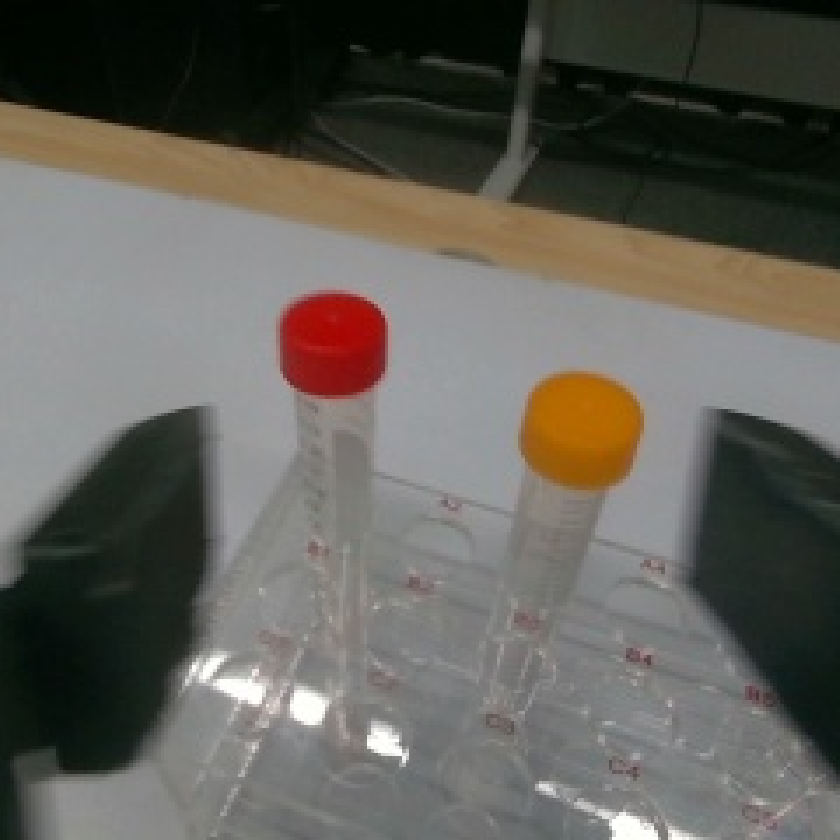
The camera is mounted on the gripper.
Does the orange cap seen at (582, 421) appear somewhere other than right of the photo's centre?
no
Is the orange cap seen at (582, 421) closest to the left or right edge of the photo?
right
